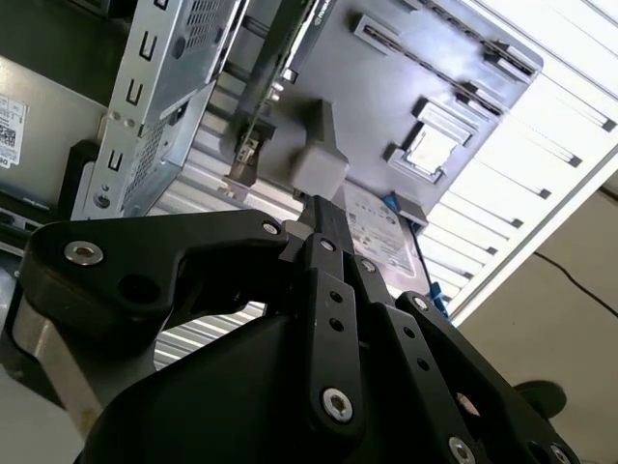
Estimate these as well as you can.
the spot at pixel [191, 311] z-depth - 94 mm.
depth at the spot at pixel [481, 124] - 342 mm.
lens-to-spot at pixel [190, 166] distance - 377 mm.
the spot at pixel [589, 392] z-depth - 1797 mm.
